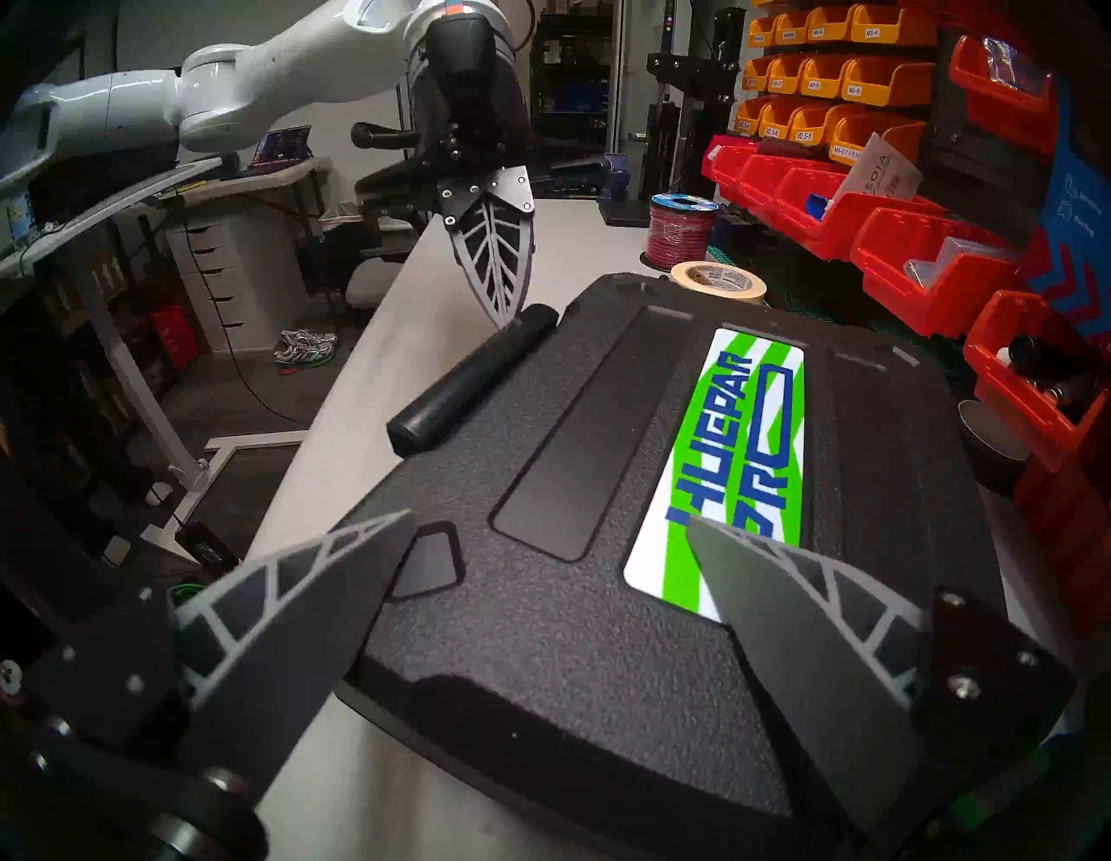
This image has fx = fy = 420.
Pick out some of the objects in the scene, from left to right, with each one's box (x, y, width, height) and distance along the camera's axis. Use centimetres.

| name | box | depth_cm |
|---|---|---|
| red plastic bin | [150, 306, 49, 66] | 182.4 |
| white drawer cabinet | [167, 197, 142, 155] | 178.6 |
| white desk | [179, 157, 152, 50] | 150.3 |
| laptop | [240, 125, 73, 51] | 176.2 |
| white desk | [248, 200, 824, 661] | 14.4 |
| black plastic case | [338, 274, 666, 585] | 8.2 |
| red wire spool | [644, 194, 76, 77] | 52.8 |
| tape roll | [671, 261, 96, 44] | 52.5 |
| red plastic bin | [701, 134, 58, 52] | 57.6 |
| red plastic bin | [735, 155, 113, 77] | 50.1 |
| red plastic bin | [777, 167, 168, 94] | 37.3 |
| orange plastic bin | [788, 103, 79, 45] | 51.8 |
| orange plastic bin | [829, 111, 96, 54] | 43.9 |
| orange plastic bin | [840, 56, 95, 51] | 38.7 |
| red plastic bin | [850, 209, 170, 128] | 31.1 |

